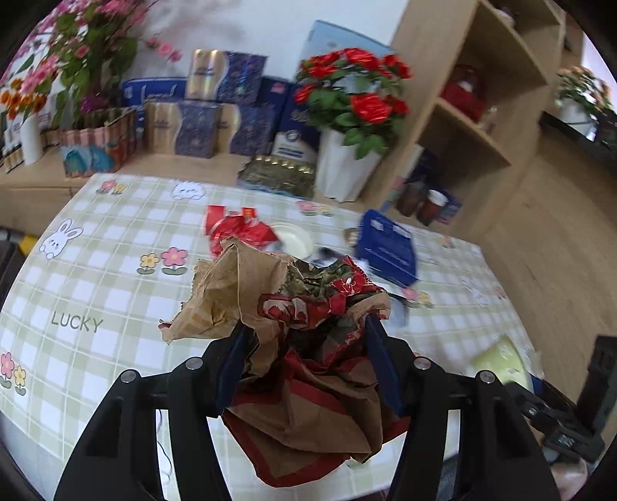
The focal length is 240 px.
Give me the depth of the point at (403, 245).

Around 0.451 metres.

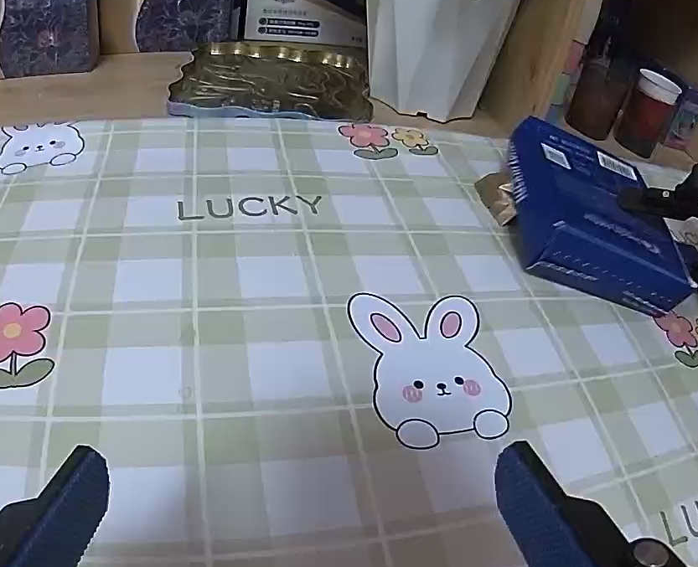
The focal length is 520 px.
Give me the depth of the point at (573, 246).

Around 0.288 metres.

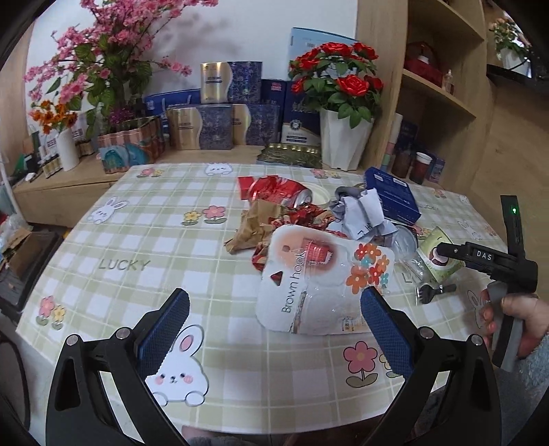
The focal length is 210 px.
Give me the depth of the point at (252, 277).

Around 0.263 metres.

